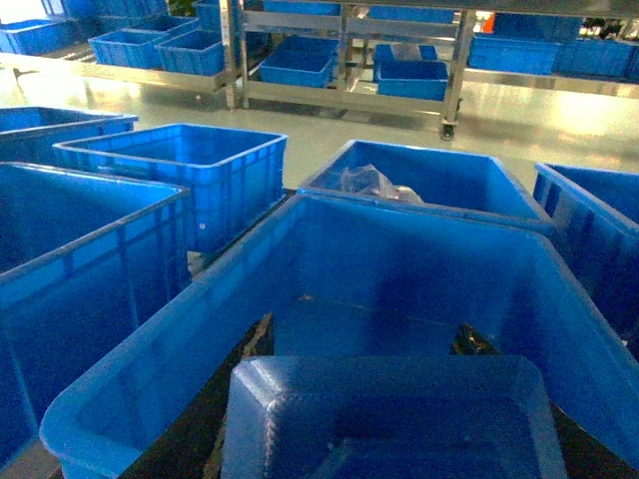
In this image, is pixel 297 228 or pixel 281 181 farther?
pixel 281 181

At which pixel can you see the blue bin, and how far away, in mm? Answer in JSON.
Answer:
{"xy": [160, 359], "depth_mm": 262}

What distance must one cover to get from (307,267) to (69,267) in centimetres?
30.1

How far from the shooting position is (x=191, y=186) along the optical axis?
0.659 meters

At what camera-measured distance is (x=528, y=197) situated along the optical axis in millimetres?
629

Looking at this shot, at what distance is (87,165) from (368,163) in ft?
1.960

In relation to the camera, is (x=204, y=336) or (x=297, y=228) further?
(x=297, y=228)

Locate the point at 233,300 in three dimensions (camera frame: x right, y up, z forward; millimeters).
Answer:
(-87, -47, 365)

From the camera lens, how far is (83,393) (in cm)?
20.4

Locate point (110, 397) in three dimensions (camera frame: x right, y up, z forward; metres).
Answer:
(-0.120, -0.082, 0.219)

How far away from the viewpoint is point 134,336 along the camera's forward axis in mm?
249

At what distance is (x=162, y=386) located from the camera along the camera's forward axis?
27.0 centimetres

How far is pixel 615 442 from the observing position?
10.03 inches

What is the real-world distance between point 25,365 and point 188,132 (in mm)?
839

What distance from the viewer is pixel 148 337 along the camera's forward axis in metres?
0.251

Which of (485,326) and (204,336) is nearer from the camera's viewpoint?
(204,336)

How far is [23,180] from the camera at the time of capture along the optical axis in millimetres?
597

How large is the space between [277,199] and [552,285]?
72.3cm
